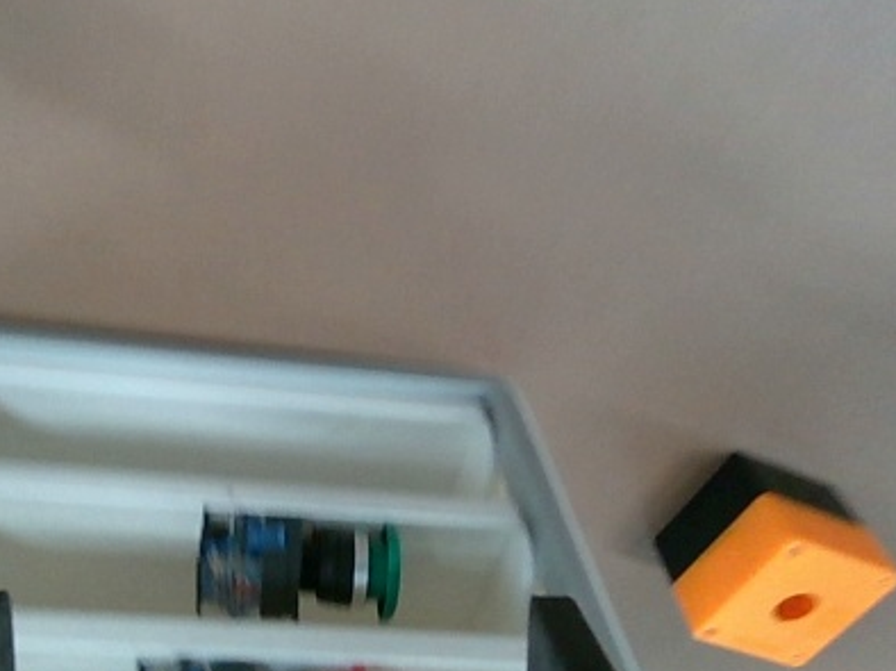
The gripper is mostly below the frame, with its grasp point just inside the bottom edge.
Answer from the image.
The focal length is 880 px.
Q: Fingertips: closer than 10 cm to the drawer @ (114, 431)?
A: No
